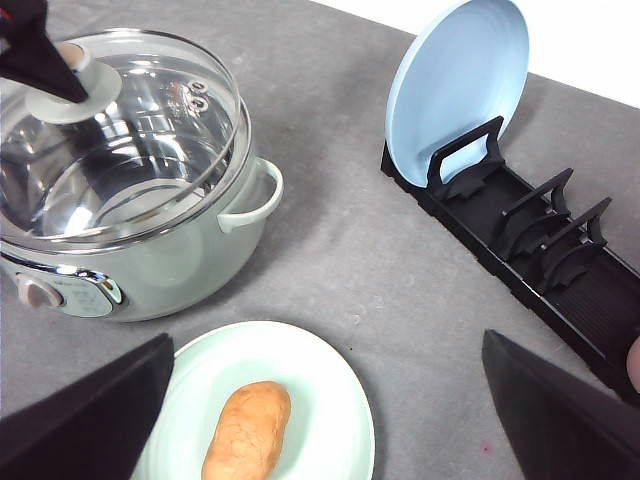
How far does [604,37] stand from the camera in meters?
0.606

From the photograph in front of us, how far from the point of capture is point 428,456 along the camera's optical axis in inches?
15.09

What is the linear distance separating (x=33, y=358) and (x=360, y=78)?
0.535m

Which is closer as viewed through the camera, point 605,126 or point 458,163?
point 458,163

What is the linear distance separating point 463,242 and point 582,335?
146 millimetres

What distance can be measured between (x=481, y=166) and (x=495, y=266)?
0.134 meters

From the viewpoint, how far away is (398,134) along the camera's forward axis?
0.467 metres

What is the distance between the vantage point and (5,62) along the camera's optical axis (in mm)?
294

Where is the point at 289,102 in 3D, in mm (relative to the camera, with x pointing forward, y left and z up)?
(636, 55, 192)

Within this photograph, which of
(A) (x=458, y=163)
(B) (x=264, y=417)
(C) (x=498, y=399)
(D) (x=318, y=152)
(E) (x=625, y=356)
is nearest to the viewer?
(C) (x=498, y=399)

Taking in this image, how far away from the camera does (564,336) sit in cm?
44.1

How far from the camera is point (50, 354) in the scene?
42.4cm

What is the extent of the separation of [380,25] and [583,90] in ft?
1.083

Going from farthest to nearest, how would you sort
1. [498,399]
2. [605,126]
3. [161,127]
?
1. [605,126]
2. [161,127]
3. [498,399]

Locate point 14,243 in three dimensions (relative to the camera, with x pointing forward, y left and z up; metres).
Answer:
(0.337, 0.233, -0.003)

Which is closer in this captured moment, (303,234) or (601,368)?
(601,368)

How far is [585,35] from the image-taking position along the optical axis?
0.618m

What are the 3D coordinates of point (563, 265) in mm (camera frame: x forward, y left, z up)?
(468, -241, -27)

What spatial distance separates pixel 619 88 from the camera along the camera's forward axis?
0.645 m

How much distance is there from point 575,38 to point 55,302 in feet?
2.298

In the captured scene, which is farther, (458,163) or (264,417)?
(458,163)

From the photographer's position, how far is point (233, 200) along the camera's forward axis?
38.0 centimetres
